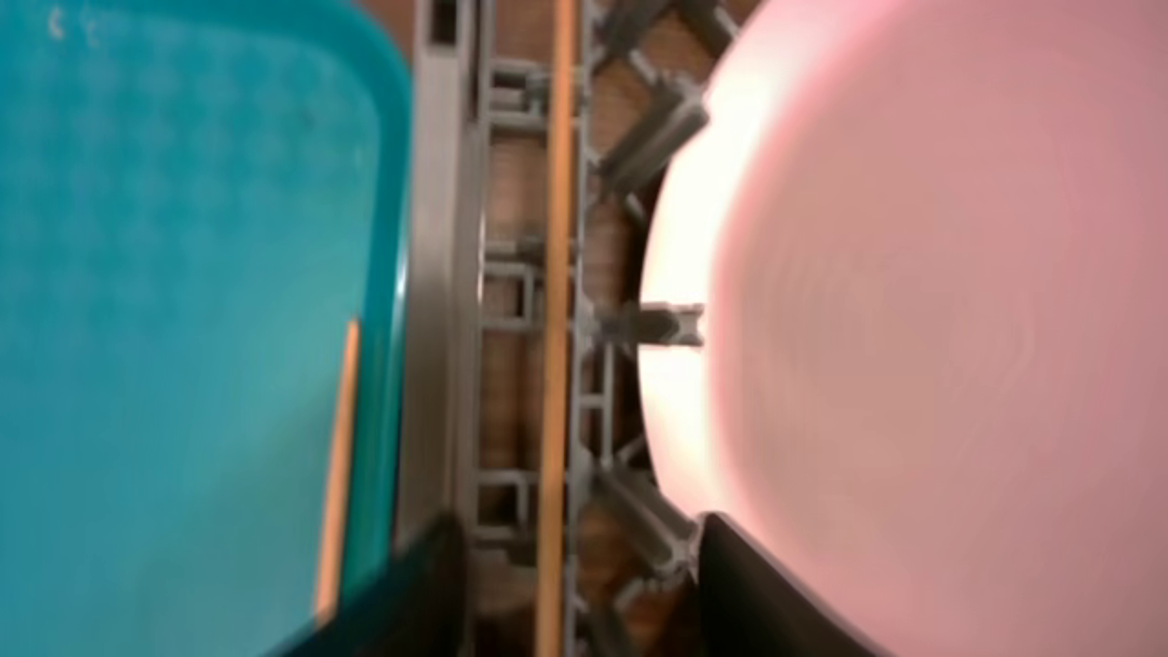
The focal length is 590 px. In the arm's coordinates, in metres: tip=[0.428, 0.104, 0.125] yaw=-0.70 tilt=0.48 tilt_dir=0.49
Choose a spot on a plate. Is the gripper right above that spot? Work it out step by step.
Plate: at (915, 312)
Spot straight below the gripper: (514, 426)
Gap right in the picture ~ 0.143 m
Gap up in the picture ~ 0.043 m
Picture right, in the arm's axes = (cos(yaw), sin(yaw)) = (cos(-0.70), sin(-0.70)) = (0.765, -0.644)
Picture up, in the arm's axes = (-sin(yaw), cos(yaw)) = (0.644, 0.765)
Move = gap right * picture right + gap up * picture up = 0.143 * (0.765, -0.644) + 0.043 * (0.644, 0.765) = (0.137, -0.059) m
Target = tip + move = (0.428, 0.104) + (0.137, -0.059) = (0.565, 0.045) m
Distance to move = sqrt(0.137**2 + (-0.059)**2) = 0.149 m
Lined up (within 0.02 m)? 0.149 >= 0.02, so no
